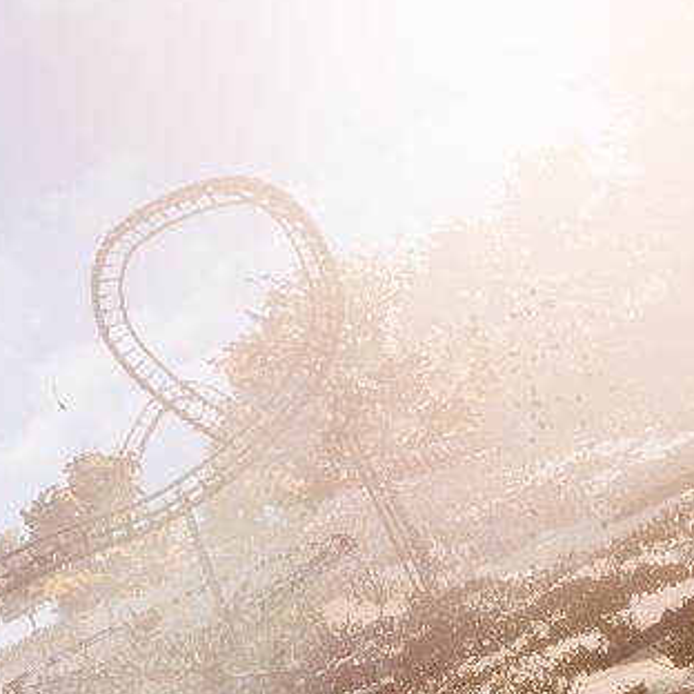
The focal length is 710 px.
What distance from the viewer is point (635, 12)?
65036 mm

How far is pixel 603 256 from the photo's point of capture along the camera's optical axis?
65.0m

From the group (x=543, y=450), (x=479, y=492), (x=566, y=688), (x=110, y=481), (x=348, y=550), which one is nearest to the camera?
(x=566, y=688)

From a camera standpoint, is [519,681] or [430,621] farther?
[430,621]

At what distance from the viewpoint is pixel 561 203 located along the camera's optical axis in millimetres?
67318

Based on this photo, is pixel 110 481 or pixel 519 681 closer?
pixel 519 681

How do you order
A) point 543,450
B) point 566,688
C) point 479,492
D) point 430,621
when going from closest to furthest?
point 566,688
point 430,621
point 479,492
point 543,450

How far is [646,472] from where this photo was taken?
142 feet

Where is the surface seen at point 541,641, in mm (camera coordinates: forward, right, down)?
(14143, 3788, 5771)

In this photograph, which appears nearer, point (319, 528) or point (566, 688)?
point (566, 688)

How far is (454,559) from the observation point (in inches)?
1743

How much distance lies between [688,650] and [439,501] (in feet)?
193

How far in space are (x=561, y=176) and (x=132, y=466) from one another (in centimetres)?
4640

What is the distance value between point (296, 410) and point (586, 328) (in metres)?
50.9

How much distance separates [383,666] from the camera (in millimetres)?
18905

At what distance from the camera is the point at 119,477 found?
49.8 m

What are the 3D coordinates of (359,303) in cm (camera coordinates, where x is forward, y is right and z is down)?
(4305, 66, -264)

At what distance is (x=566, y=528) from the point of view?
41.0 meters

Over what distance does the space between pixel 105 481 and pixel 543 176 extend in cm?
4678

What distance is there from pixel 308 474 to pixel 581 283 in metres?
35.1

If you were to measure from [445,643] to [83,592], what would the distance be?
105 ft

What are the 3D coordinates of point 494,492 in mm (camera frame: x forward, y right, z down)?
(64601, 13178, 13072)

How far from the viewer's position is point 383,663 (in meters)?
18.9
